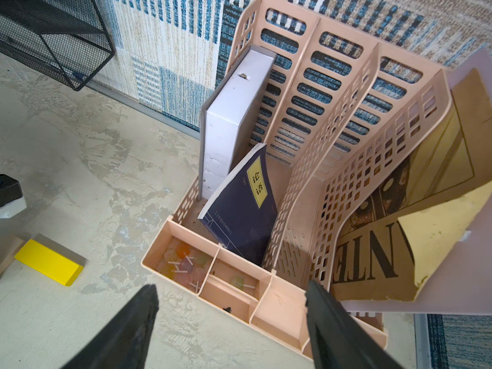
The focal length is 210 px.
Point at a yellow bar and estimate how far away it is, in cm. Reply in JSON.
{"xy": [35, 255], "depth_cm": 31.6}
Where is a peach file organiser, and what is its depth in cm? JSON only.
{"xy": [357, 99], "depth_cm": 25.1}
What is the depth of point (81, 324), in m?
0.30
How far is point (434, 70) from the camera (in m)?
0.26
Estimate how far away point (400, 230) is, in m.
0.23
